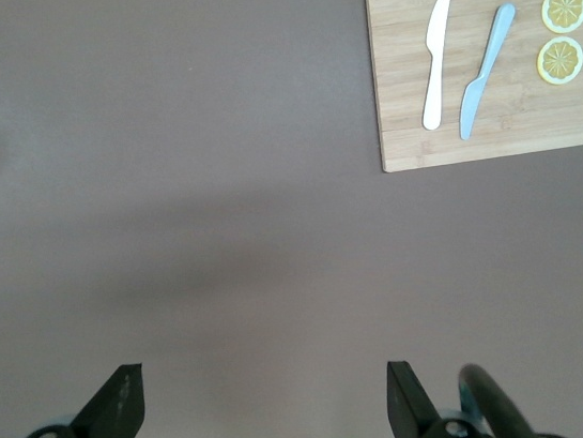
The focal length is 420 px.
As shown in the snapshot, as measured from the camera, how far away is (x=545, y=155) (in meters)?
0.57

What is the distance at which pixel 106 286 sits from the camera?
59.3 cm

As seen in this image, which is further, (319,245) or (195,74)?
(319,245)

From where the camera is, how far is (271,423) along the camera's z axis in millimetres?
639

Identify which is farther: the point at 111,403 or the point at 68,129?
the point at 68,129

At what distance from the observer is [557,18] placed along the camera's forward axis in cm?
52.7

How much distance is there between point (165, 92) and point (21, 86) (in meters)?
0.19

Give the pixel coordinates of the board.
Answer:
[496,66]

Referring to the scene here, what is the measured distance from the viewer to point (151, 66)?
53.9 cm

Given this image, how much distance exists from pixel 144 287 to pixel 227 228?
0.15 meters

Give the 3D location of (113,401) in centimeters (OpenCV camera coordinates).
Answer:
(-5.4, 5.6, 12.6)

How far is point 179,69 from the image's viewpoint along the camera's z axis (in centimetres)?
54.0

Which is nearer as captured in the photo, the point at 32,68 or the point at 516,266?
the point at 32,68

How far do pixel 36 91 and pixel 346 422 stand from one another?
650mm

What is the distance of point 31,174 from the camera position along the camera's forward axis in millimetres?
562

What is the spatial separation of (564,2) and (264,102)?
1.327ft

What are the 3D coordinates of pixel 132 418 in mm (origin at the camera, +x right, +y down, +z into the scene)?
(-55, 69, 142)

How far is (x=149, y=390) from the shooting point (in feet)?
2.04
